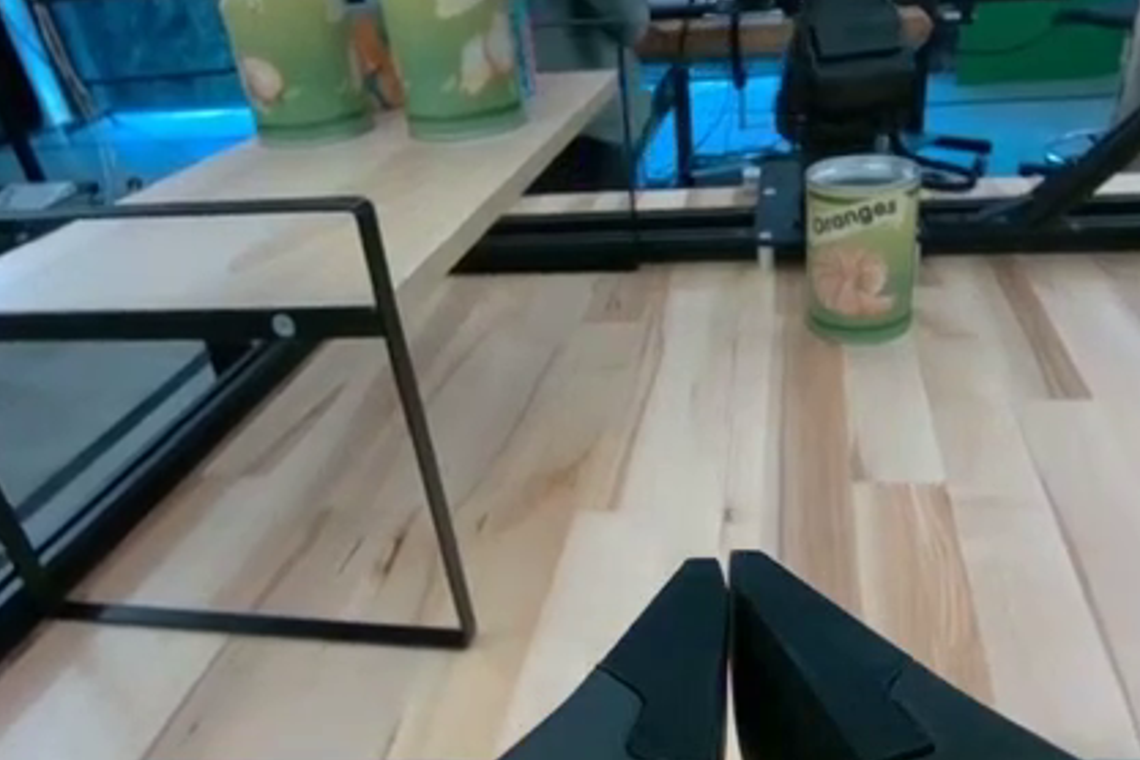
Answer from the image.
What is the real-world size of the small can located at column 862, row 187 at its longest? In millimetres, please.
approx. 109 millimetres
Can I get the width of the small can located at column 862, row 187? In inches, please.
approx. 2.5 inches
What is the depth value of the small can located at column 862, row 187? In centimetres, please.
approx. 50.0 centimetres
